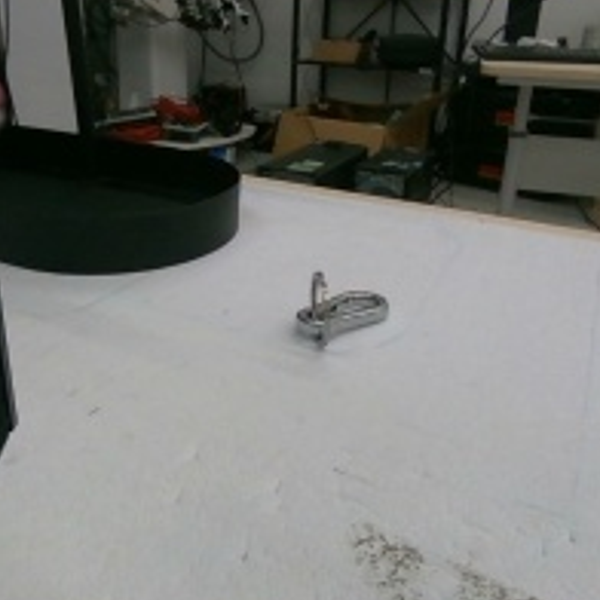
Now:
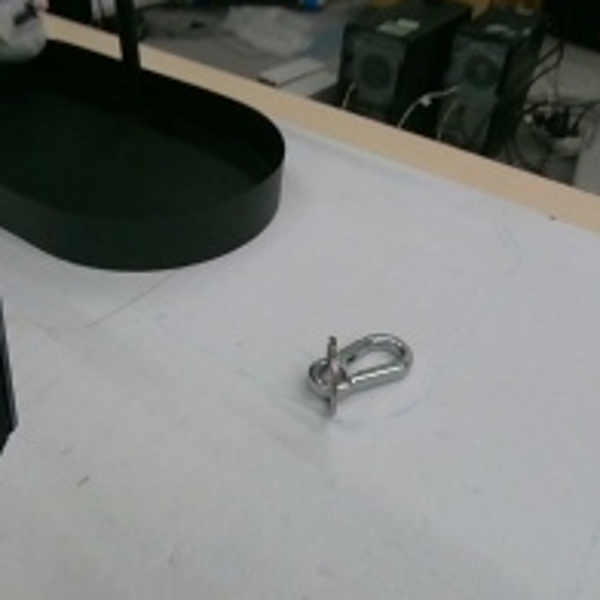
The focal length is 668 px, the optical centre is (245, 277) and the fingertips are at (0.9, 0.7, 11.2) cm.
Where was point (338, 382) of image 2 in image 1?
[326, 319]
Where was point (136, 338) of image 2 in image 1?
[124, 315]
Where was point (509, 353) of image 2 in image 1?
[473, 299]
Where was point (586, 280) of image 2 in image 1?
[524, 253]
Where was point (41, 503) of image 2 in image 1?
[54, 429]
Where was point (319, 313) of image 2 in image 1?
[295, 288]
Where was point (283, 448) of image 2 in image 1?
[284, 373]
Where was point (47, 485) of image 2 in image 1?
[58, 416]
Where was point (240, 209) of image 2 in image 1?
[207, 215]
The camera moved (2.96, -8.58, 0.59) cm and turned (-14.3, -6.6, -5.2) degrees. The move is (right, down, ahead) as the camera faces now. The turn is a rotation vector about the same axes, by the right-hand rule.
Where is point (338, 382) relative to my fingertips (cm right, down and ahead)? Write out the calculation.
Match in image 1: (326, 319)
Lens distortion: small
With the camera's turn undone = (326, 319) rotated by (14.3, 6.6, 5.2) degrees = (411, 161)
Disparity in y = 161 − 382 = -221 px
Pixels from centre = 161 − 277 = -116 px
Depth = (focal length × move down − pixels from centre × move ahead) / disparity = (668 × (-8.58) − (-116) × 0.59) / (-221) = (-5731.44 − (-68.44)) / (-221) = -5663 / (-221) = 25.6 cm
Right of the camera = (x − centre x) × depth / focal length = (338 − 245) × 25.6 / 668 = 3.6 cm
Down from the camera = (y − centre y) × depth / focal length = (382 − 277) × 25.6 / 668 = 4.0 cm
Offset = (right, down, depth) − fingertips = (3.6, 4.0, 25.6) − (0.9, 0.7, 11.2) = (2.7, 3.3, 14.4) cm
Between the fingers? no
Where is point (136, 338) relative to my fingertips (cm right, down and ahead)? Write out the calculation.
Match in image 1: (124, 315)
Lens distortion: small
With the camera's turn undone = (124, 315) rotated by (14.3, 6.6, 5.2) degrees = (206, 140)
Disparity in y = 140 − 338 = -198 px
Pixels from centre = 140 − 277 = -137 px
Depth = (focal length × move down − pixels from centre × move ahead) / disparity = (668 × (-8.58) − (-137) × 0.59) / (-198) = (-5731.44 − (-80.83)) / (-198) = -5650.61 / (-198) = 28.5 cm
Right of the camera = (x − centre x) × depth / focal length = (136 − 245) × 28.5 / 668 = -4.7 cm
Down from the camera = (y − centre y) × depth / focal length = (338 − 277) × 28.5 / 668 = 2.6 cm
Offset = (right, down, depth) − fingertips = (-4.7, 2.6, 28.5) − (0.9, 0.7, 11.2) = (-5.6, 1.9, 17.3) cm
Between the fingers? no
